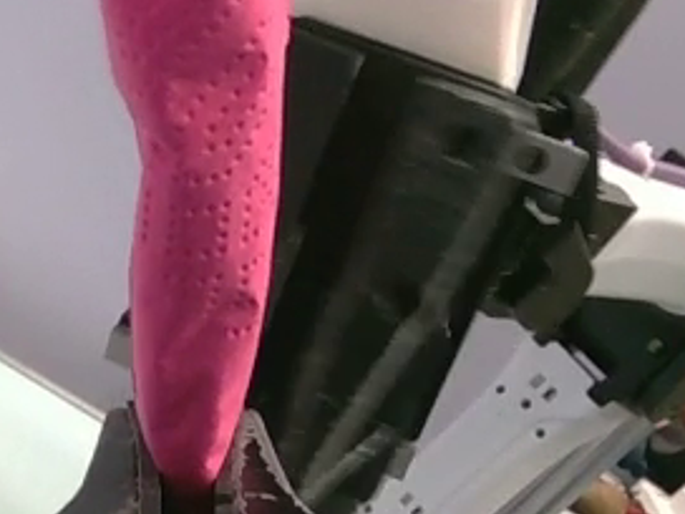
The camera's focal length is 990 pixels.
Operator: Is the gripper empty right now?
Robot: No, it is holding something pink.
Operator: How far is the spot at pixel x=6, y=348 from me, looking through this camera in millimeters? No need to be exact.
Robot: approx. 893 mm
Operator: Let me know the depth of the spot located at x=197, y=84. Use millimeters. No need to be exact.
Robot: approx. 90 mm
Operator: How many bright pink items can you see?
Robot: There is one bright pink item.
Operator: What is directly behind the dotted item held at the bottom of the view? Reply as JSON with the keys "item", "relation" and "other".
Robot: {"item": "dark boxy piece of equipment", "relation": "behind", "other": "pink dotted item"}
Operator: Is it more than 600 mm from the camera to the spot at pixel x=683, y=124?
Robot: yes
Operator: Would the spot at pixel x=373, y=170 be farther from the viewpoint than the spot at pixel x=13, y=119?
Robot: no
